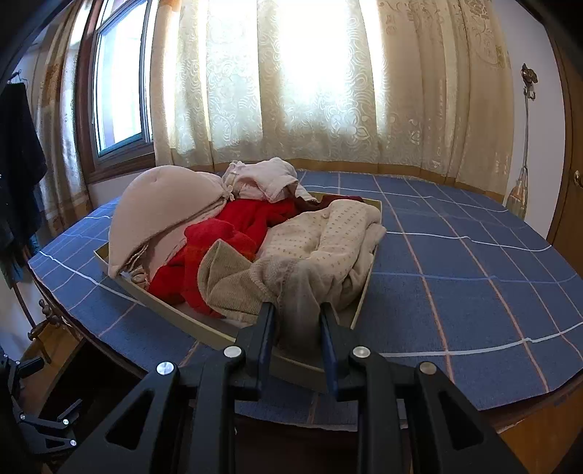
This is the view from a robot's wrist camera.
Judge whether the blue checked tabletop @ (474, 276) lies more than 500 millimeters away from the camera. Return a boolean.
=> False
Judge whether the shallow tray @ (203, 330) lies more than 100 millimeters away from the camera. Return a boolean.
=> True
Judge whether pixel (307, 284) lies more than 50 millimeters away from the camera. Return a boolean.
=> True
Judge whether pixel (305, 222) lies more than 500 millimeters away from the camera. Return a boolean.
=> False
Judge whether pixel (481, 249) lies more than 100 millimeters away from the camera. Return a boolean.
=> True
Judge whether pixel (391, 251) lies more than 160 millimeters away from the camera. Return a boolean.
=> True
